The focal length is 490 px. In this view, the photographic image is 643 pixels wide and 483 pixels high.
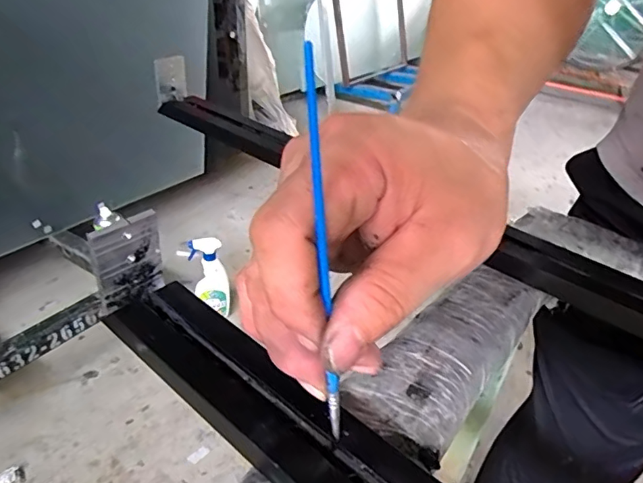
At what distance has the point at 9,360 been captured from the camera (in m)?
1.025

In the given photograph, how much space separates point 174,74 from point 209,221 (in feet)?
4.223

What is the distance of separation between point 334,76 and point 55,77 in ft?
5.200

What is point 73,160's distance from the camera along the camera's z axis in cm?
180.8

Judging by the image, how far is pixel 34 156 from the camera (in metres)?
1.723

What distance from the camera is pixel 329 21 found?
2670mm

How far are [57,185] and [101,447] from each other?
1.087 meters

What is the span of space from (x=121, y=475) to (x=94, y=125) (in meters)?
1.302

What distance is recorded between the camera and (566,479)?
0.509m

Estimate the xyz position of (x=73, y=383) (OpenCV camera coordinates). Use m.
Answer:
(-0.599, 0.342, 1.189)

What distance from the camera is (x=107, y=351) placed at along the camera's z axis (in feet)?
4.153

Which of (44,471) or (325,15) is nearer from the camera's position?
(44,471)

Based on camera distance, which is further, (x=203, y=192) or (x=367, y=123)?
(x=203, y=192)

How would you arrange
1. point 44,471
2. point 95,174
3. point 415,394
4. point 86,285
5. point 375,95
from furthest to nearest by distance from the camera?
1. point 375,95
2. point 95,174
3. point 86,285
4. point 44,471
5. point 415,394

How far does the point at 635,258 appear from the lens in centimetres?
38.3

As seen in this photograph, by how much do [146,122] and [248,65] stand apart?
0.478 meters

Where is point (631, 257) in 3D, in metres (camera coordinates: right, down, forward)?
(0.242, 0.012, 0.384)

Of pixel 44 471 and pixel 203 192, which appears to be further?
pixel 203 192

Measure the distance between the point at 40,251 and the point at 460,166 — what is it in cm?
169.6

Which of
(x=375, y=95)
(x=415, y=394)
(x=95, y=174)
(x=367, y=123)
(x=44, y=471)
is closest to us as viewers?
(x=367, y=123)

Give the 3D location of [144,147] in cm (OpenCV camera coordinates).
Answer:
(-72.2, -38.2, 200.9)

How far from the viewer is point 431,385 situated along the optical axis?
0.260 meters

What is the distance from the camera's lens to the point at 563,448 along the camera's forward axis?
509 mm
